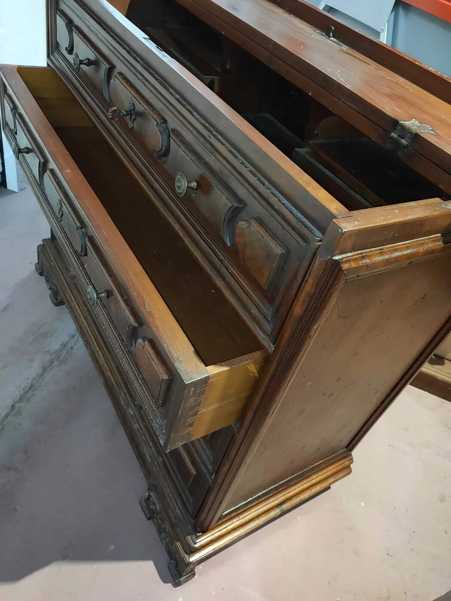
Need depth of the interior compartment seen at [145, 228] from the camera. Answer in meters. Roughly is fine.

1.33 meters

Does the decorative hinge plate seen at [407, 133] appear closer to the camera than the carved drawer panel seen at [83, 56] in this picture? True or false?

true

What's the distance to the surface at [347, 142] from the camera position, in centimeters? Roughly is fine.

122 centimeters

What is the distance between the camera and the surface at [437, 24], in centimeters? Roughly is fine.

160 centimeters

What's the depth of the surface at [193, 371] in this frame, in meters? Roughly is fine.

0.88 meters

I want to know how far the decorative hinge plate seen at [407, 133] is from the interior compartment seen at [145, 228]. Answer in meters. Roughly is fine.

0.62 meters

